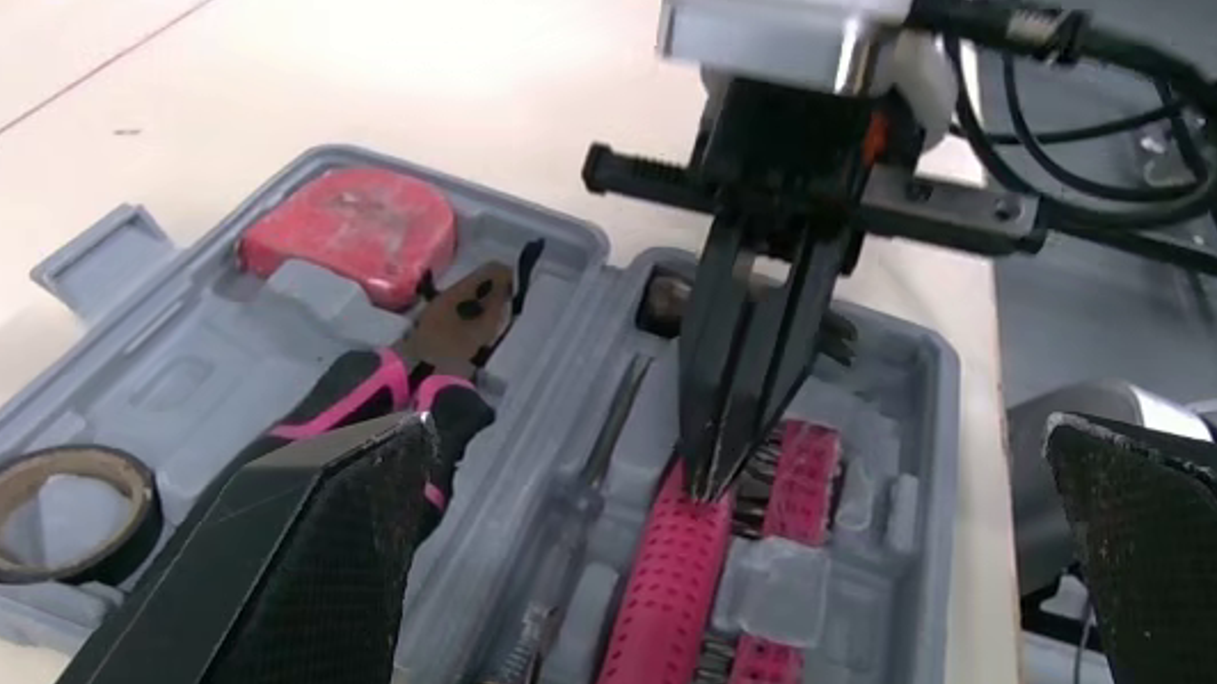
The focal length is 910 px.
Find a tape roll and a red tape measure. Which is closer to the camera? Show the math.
Tape roll: pixel (40, 506), depth ≈ 21.9 cm
Red tape measure: pixel (348, 220), depth ≈ 30.1 cm
Depths: 21.9 < 30.1
Closer to the camera: tape roll
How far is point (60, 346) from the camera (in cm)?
26.2
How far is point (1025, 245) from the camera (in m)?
0.199
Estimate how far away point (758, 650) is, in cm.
22.4
